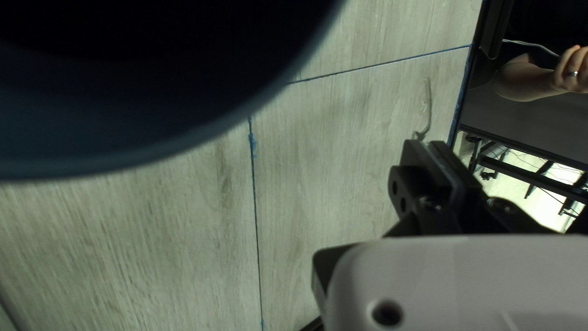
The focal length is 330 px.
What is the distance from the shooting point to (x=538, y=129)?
1799 millimetres

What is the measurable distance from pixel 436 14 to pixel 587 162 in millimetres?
1947

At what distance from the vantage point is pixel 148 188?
0.670ft

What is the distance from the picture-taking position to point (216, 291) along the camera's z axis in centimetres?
27.5

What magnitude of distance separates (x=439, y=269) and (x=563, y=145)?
2.181 meters

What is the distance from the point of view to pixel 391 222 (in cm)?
42.9

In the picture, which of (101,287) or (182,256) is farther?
(182,256)

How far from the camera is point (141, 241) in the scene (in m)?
0.214

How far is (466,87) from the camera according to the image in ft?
1.388

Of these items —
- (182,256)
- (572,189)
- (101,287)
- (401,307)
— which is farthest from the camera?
(572,189)

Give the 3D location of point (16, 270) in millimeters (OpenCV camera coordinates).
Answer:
(-146, 56, 175)

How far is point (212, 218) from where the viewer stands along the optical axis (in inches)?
9.58

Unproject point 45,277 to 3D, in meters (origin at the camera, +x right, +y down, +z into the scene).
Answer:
(-0.138, 0.063, 0.185)

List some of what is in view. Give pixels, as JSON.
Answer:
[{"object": "cup", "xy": [115, 78]}]

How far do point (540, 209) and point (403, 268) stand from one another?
3685 mm

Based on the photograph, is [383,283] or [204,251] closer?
[383,283]

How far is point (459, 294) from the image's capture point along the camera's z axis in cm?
6.8

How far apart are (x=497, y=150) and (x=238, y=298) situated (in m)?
3.024
